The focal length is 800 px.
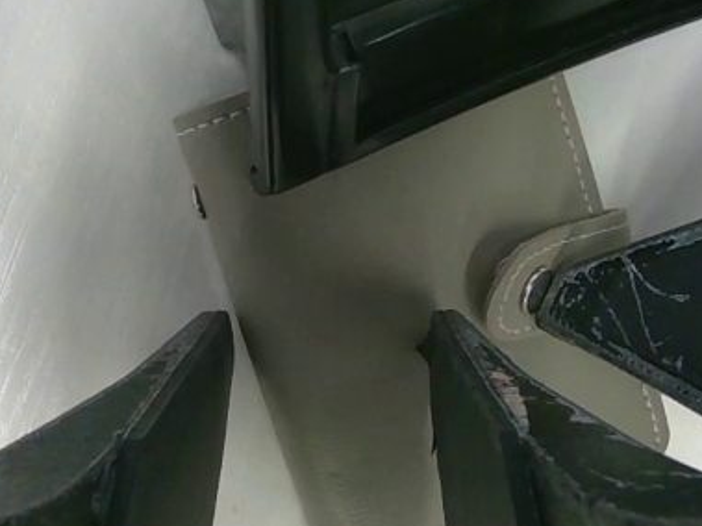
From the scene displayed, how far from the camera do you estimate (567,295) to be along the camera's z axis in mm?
150

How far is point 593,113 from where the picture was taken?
0.180m

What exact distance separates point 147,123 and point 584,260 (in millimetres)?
85

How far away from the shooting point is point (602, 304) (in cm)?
14.5

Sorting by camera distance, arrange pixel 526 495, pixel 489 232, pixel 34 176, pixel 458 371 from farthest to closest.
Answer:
pixel 489 232 → pixel 34 176 → pixel 458 371 → pixel 526 495

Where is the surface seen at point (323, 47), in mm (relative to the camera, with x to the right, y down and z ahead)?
(-4, -28, 102)

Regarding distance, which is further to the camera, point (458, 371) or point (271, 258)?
point (271, 258)

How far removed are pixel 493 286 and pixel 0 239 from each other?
0.091 meters

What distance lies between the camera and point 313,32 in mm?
99

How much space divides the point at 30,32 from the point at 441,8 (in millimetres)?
72

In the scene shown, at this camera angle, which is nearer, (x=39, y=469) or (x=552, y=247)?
(x=39, y=469)

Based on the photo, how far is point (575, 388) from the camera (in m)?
0.172

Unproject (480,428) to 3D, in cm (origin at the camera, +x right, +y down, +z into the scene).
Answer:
(1.5, 1.9, 9.3)

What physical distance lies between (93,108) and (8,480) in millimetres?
82

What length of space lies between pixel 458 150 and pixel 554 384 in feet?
0.179

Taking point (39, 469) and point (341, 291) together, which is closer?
point (39, 469)

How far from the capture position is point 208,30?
0.146 metres

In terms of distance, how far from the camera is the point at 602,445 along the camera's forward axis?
3.38 inches

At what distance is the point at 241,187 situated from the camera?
146 mm

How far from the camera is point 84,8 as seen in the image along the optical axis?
13.8 centimetres

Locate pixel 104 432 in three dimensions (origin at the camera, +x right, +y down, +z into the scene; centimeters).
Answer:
(-2.8, 1.9, 9.0)

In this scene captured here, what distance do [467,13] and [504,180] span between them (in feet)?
0.167

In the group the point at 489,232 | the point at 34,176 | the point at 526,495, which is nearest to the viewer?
the point at 526,495
